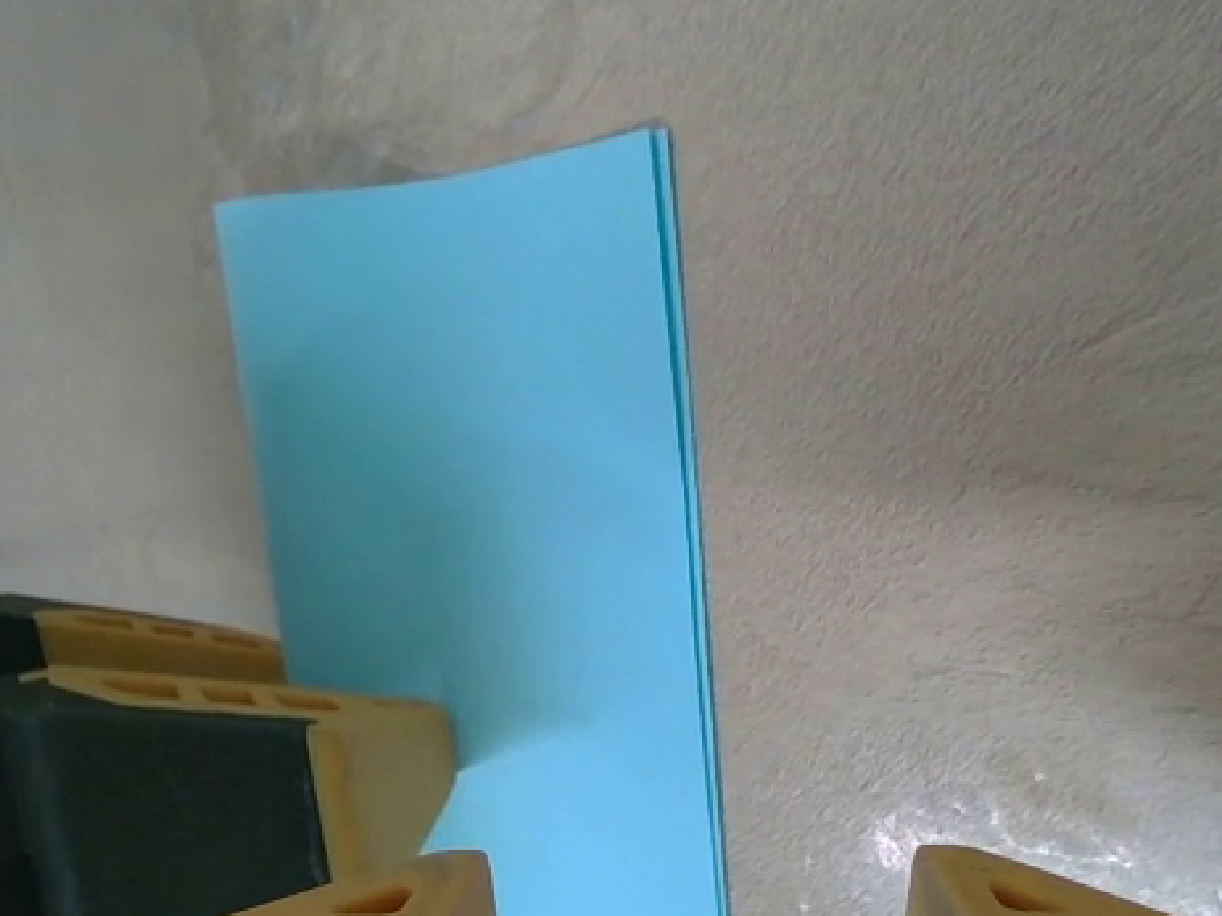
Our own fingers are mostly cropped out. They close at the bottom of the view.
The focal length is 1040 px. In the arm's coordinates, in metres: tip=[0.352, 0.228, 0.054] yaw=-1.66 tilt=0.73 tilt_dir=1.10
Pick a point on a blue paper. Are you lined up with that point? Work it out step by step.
Blue paper: pixel (465, 376)
Where the gripper would land if it went straight down: (928, 745)
Gap right in the picture ≈ -0.084 m
Gap up in the picture ≈ 0.040 m
Picture right, in the arm's axes = (cos(yaw), sin(yaw)) = (cos(-1.66), sin(-1.66)) = (-0.089, -0.996)
Picture up, in the arm's axes = (-sin(yaw), cos(yaw)) = (0.996, -0.089)
Move = gap right × picture right + gap up × picture up = -0.084 × (-0.089, -0.996) + 0.040 × (0.996, -0.089) = (0.047, 0.080) m
Target = tip + move = (0.352, 0.228) + (0.047, 0.080) = (0.399, 0.308) m
Length of the move = √(0.047² + 0.080²) = 0.093 m
Lined up (within 0.02 m)? 0.093 ≥ 0.02, so no
